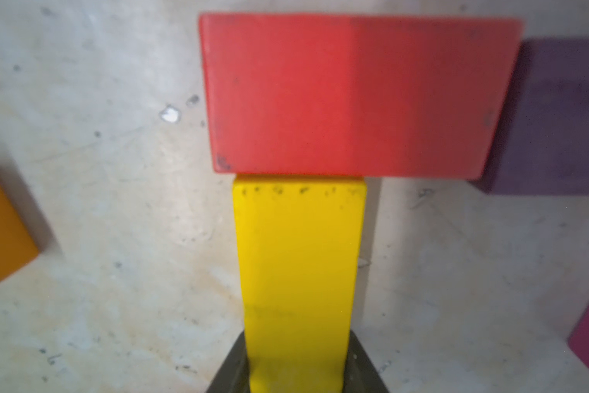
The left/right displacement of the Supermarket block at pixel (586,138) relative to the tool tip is 6 centimetres to the right.
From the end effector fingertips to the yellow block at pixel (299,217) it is 5 centimetres.
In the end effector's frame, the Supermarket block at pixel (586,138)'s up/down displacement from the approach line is 7 centimetres up.
